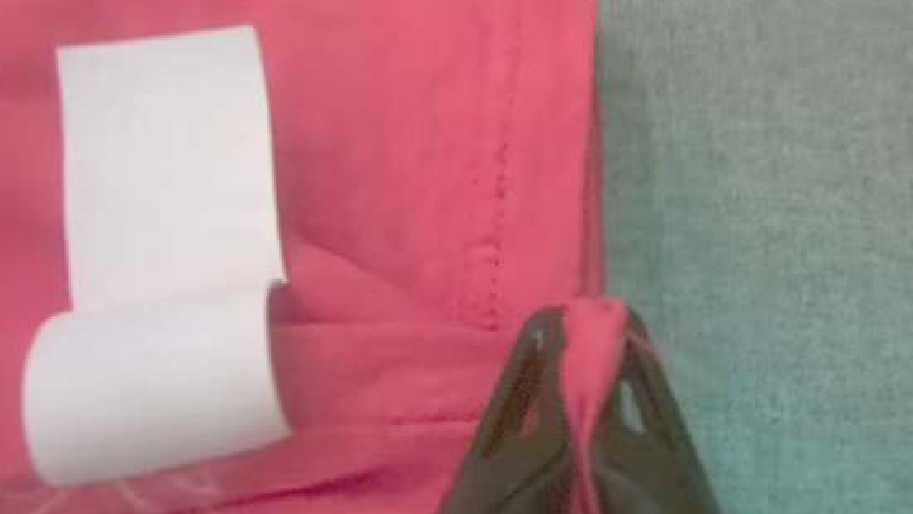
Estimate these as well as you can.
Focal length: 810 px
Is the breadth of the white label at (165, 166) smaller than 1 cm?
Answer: Nope
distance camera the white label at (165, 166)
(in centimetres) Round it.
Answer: About 10 cm
